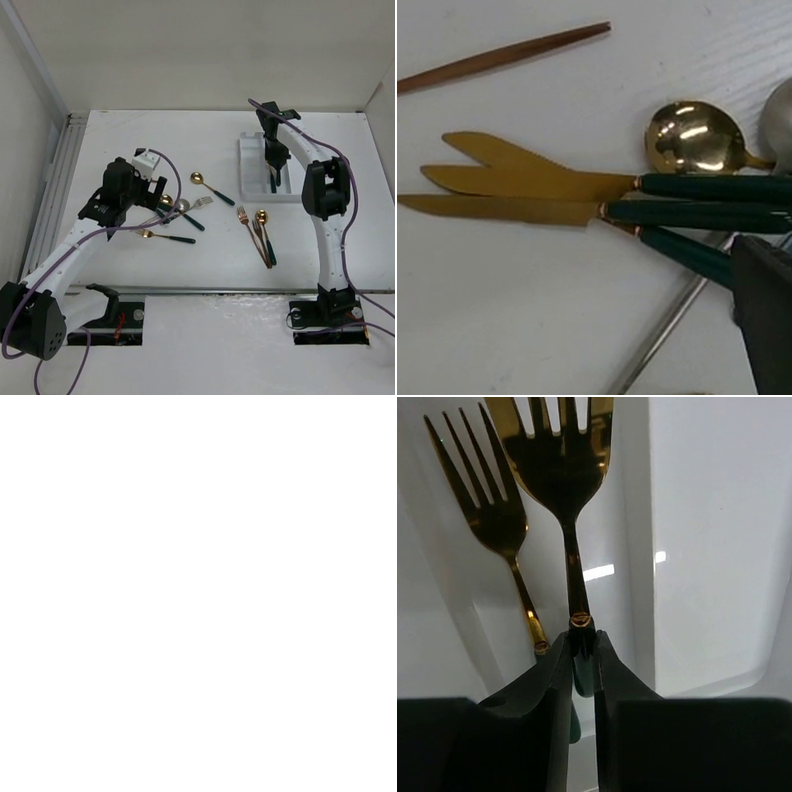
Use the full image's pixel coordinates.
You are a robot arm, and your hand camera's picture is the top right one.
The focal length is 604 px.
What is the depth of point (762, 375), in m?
0.127
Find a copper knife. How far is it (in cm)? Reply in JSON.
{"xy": [431, 80], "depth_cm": 31.6}
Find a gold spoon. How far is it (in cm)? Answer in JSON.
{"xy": [691, 134], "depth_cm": 26.7}
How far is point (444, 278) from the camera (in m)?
0.305
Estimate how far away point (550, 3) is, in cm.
30.8
